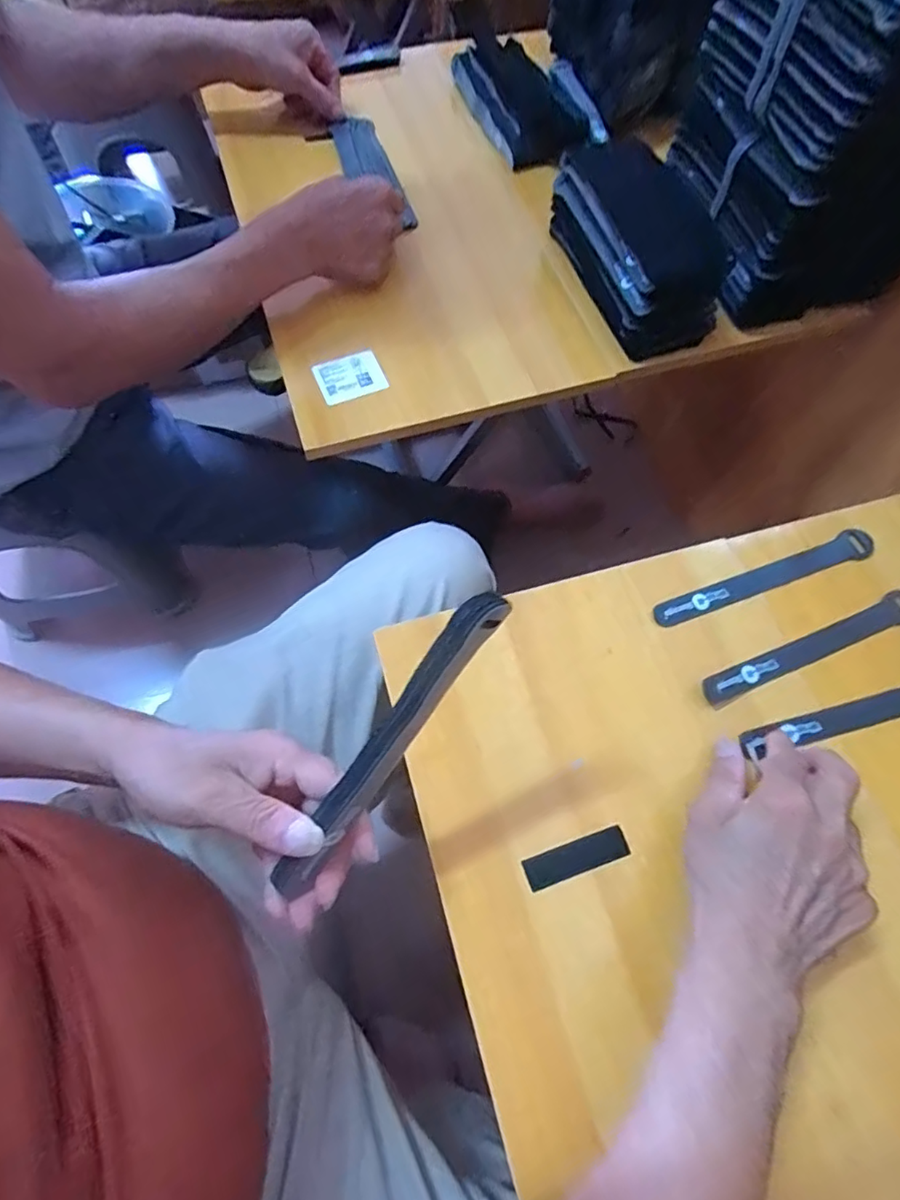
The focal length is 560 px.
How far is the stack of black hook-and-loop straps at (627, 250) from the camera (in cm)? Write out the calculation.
Opposite edges: (580, 147), (700, 343)
Real span ≈ 22.5 cm
Apparent span = √((700 − 580)² + (343 − 147)²) = 230 px
Depth = focal length × real span ÷ apparent span = 560 × 22.5 ÷ 230 = 54.8 cm
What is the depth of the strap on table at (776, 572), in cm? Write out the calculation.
Opposite edges: (652, 615), (872, 539)
Real span ≈ 18.5 cm
Apparent span = √((872 − 652)² + (615 − 539)²) = 233 px
Depth = focal length × real span ÷ apparent span = 560 × 18.5 ÷ 233 = 44.5 cm
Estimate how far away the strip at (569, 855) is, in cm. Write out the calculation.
Opposite edges: (525, 877), (625, 838)
Real span ≈ 6.9 cm
Apparent span = √((625 − 525)² + (877 − 838)²) = 107 px
Depth = focal length × real span ÷ apparent span = 560 × 6.9 ÷ 107 = 36.1 cm
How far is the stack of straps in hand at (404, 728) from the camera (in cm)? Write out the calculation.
Opposite edges: (497, 592), (282, 898)
Real span ≈ 18.7 cm
Apparent span = √((497 − 282)² + (898 − 592)²) = 374 px
Depth = focal length × real span ÷ apparent span = 560 × 18.7 ÷ 374 = 28.0 cm
